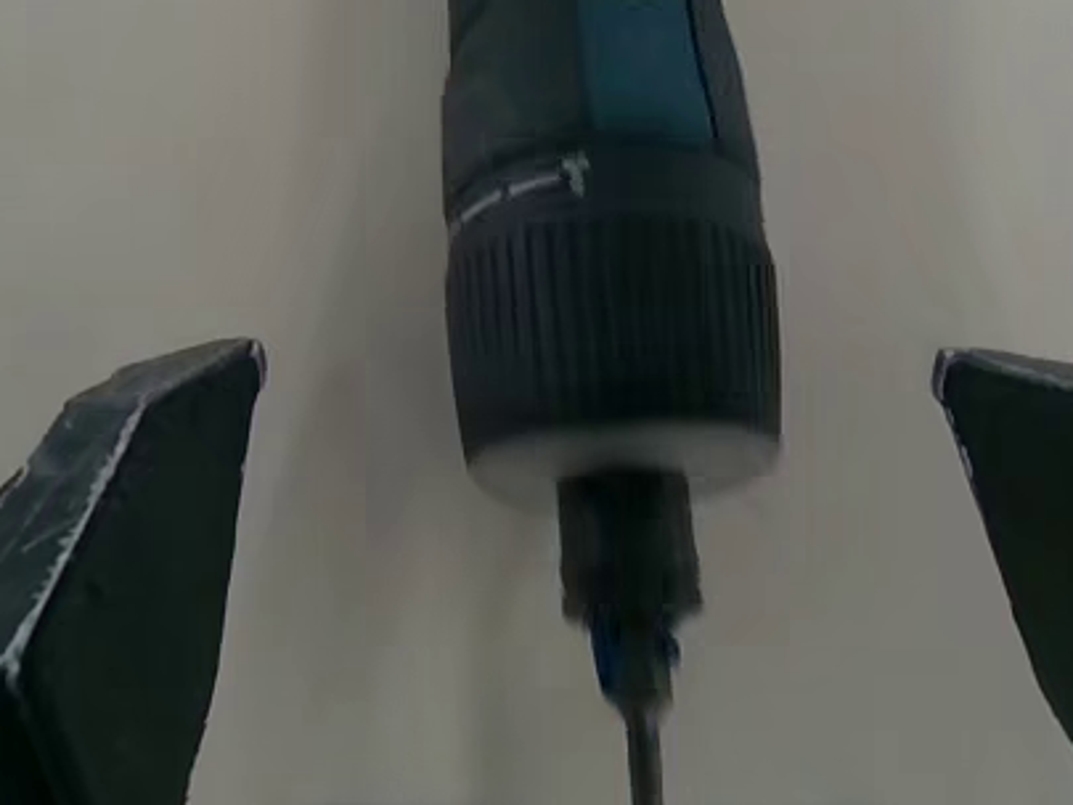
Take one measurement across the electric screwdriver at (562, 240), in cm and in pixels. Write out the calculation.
True span ≈ 3.3 cm
Edges: (451, 244), (761, 233)
Span in the image = √((761 - 451)² + (244 - 233)²) = 310 px
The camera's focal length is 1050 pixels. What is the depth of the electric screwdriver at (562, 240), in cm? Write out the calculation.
Depth = focal length · true span / span in the image = 1050 · 3.3 / 310 = 11.2 cm
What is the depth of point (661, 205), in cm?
10.5
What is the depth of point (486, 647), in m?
0.112
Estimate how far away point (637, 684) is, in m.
0.091
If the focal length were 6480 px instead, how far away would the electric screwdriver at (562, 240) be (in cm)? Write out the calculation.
Depth = focal length · true span / span in the image = 6480 · 3.3 / 310 = 69.0 cm
